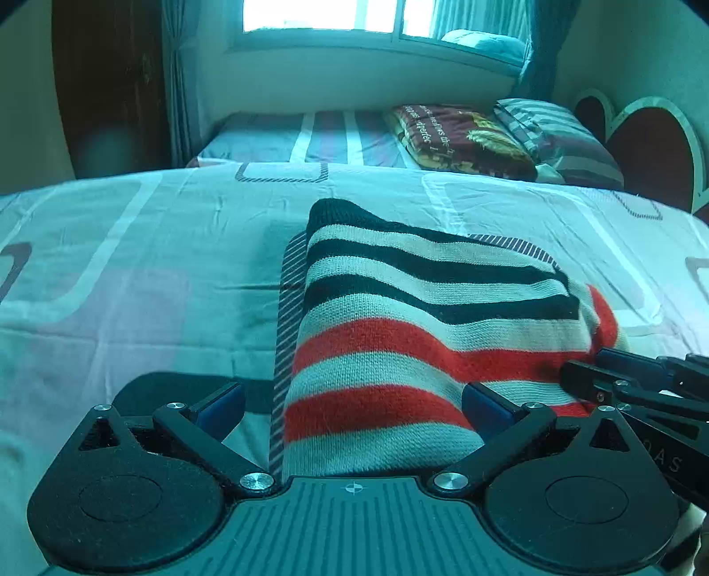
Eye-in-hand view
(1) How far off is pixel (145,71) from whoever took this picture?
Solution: 120 cm.
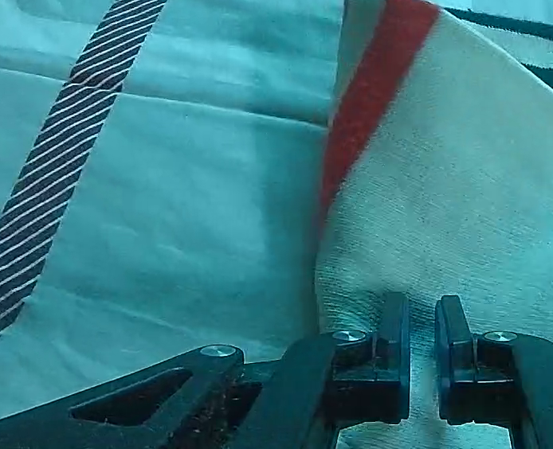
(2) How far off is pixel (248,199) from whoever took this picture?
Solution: 20 cm.
